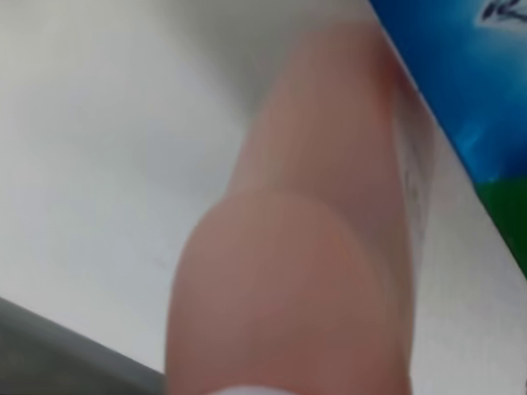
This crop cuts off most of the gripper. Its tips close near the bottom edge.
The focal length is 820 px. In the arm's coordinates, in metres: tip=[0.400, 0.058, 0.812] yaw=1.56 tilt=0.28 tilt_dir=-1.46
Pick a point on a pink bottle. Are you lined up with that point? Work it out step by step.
Pink bottle: pixel (308, 264)
Going straight down, the gripper lands at: (334, 184)
Error right in the picture ≈ 0.008 m (as if seen from straight overhead; perspective puts the point's pixel left of the landing spot)
Error up in the picture ≈ 0.026 m (as if seen from straight overhead; perspective puts the point's pixel below the landing spot)
Picture right, in the arm's axes = (cos(yaw), sin(yaw)) = (cos(1.56), sin(1.56)) = (0.011, 1.000)
Picture up, in the arm's axes = (-sin(yaw), cos(yaw)) = (-1.000, 0.011)
Move = error right × picture right + error up × picture up = 0.008 × (0.011, 1.000) + 0.026 × (-1.000, 0.011) = (-0.026, 0.008) m
New position = tip + move = (0.400, 0.058) + (-0.026, 0.008) = (0.374, 0.066) m
Length of the move = √((-0.026)² + 0.008²) = 0.027 m
Lined up (within 0.02 m)? 0.027 ≥ 0.02, so no
